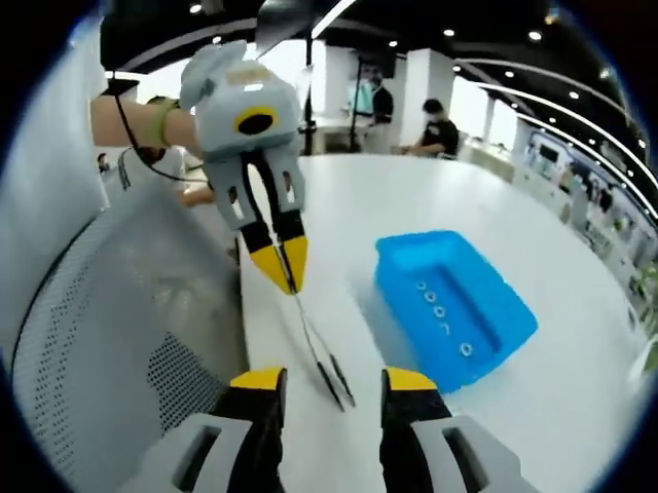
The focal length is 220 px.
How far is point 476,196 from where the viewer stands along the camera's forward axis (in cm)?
51.7

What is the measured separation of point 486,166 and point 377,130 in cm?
169.2

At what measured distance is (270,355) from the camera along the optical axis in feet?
0.586

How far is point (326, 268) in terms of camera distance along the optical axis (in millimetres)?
269

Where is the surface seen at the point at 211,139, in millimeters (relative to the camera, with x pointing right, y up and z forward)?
(-78, 80, 108)

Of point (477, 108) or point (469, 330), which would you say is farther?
point (477, 108)

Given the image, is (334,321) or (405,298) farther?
(334,321)

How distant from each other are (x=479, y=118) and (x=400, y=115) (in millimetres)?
2272

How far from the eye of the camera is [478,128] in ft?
11.525

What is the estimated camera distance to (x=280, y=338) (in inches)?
7.61

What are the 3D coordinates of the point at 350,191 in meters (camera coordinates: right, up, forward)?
(0.040, 0.157, 0.457)

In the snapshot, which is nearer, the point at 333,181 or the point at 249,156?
the point at 249,156

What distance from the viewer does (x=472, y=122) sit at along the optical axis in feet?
11.151

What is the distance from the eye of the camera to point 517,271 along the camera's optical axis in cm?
27.1

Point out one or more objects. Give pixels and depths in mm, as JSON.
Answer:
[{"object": "tweezers", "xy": [327, 377], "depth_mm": 166}, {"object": "container", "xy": [494, 329], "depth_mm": 184}]

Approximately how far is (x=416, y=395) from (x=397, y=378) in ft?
0.055

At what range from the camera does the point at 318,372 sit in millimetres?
169

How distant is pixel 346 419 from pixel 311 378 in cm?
4.7
